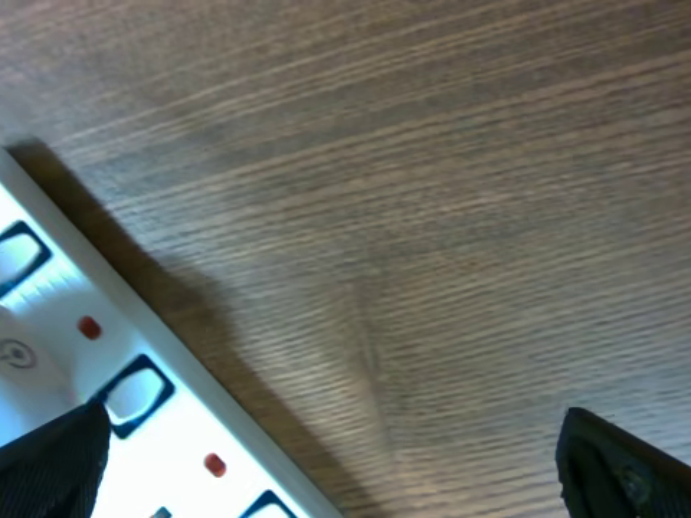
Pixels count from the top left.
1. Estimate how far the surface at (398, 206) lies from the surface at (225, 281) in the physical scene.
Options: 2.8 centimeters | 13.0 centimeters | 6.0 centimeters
6.0 centimeters
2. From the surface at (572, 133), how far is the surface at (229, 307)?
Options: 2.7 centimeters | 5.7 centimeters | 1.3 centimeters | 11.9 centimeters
11.9 centimeters
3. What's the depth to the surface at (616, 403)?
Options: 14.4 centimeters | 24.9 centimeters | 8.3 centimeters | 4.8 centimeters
14.4 centimeters
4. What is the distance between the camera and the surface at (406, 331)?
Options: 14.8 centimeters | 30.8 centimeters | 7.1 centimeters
14.8 centimeters
